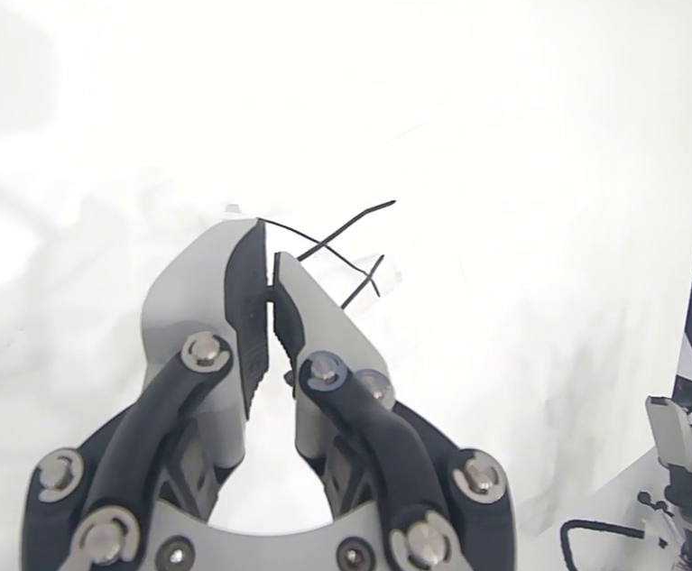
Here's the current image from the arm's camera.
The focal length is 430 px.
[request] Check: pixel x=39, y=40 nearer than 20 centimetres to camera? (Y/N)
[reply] Y
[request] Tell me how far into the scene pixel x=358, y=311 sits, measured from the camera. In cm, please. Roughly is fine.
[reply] Approx. 24 centimetres
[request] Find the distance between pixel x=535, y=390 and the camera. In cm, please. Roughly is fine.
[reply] Approx. 37 centimetres
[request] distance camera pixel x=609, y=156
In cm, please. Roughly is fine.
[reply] Approx. 37 centimetres
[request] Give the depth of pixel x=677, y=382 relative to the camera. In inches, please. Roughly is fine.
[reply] Approx. 93 inches
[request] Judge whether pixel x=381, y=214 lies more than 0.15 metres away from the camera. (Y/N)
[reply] Y
